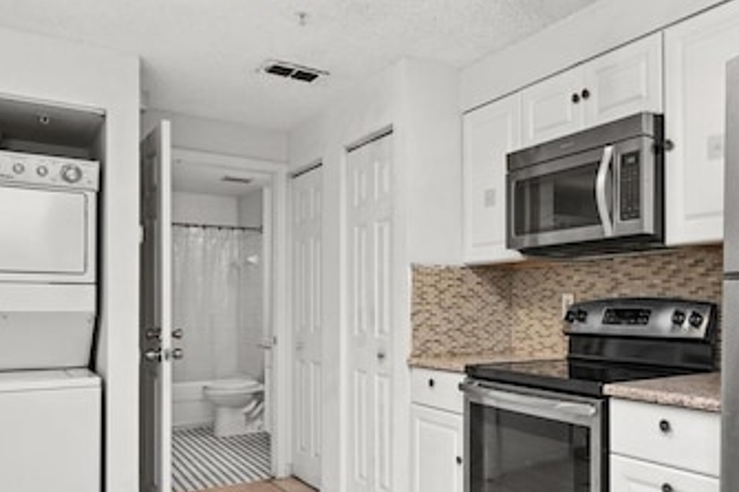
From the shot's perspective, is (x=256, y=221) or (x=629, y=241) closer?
(x=629, y=241)

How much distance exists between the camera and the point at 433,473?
2972 mm

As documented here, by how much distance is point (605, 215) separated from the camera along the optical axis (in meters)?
2.38

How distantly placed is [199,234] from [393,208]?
3.79 m

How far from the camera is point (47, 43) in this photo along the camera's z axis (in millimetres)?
3325

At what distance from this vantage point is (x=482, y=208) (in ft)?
10.5

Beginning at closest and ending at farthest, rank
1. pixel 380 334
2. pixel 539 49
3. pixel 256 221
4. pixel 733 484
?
pixel 733 484, pixel 539 49, pixel 380 334, pixel 256 221

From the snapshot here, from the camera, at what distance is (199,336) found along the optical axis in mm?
6731

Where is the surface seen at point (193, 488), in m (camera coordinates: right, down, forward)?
(-1.06, 1.50, 4.39)

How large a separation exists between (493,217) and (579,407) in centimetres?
121

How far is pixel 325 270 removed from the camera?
407 cm

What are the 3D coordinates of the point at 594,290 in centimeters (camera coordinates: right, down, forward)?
(99, 19, 292)

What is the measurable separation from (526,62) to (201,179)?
11.4ft

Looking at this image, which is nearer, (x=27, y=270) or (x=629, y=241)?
(x=629, y=241)

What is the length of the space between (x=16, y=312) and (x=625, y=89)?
2.68 meters

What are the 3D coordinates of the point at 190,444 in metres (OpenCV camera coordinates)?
(-1.40, 1.61, 5.75)

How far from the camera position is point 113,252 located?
3355 mm

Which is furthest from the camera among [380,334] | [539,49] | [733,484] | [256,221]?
[256,221]

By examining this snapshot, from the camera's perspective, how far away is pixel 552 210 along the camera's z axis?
270 cm

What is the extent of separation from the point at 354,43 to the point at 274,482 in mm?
2770

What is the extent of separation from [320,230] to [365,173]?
0.63 metres

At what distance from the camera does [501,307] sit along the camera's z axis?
3465 mm
